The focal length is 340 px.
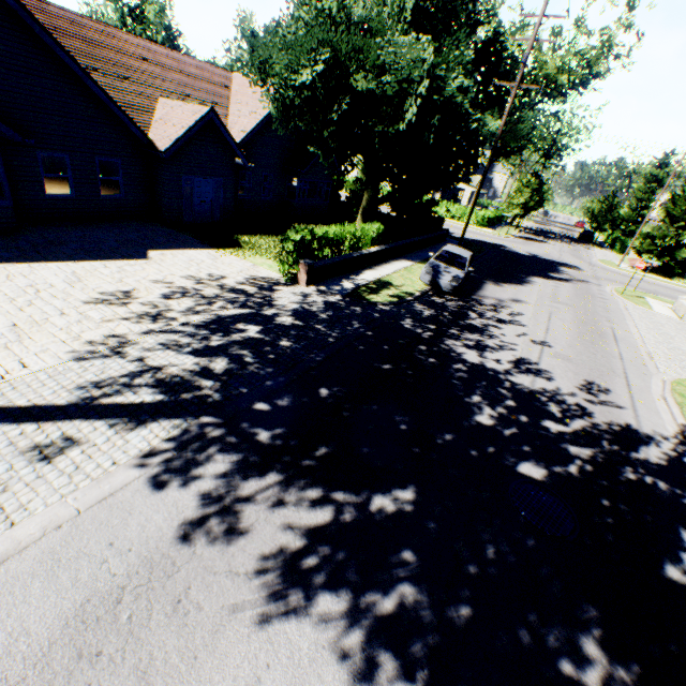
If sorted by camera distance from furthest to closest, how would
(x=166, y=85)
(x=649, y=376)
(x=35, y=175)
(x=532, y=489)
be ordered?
(x=166, y=85) → (x=35, y=175) → (x=649, y=376) → (x=532, y=489)

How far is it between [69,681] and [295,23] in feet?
75.7

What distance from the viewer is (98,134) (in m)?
14.1

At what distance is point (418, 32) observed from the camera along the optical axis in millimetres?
14898

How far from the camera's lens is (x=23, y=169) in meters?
12.6

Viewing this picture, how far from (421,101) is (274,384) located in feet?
47.3

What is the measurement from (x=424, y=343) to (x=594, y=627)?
7447 millimetres

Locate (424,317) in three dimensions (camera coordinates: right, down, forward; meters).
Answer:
(3.07, -0.94, 12.84)

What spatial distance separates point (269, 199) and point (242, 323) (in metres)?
17.0

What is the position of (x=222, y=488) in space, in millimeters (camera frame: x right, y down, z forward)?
(-1835, 2210, 5219)

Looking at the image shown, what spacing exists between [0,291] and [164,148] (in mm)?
9458

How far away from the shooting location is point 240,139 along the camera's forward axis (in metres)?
19.3

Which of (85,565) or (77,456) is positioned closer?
(85,565)

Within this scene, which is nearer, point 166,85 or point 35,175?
point 35,175

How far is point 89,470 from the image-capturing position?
5047 millimetres

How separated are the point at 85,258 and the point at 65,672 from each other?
38.8ft

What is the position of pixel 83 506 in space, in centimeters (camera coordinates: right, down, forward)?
(-348, 219, 459)

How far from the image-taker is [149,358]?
7.55 metres

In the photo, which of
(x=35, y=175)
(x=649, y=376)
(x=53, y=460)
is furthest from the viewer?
(x=35, y=175)

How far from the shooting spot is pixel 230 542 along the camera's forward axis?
179 inches

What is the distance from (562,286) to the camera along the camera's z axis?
22.1 m

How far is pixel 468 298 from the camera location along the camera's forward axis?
52.7 ft

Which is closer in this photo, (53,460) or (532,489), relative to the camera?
(53,460)
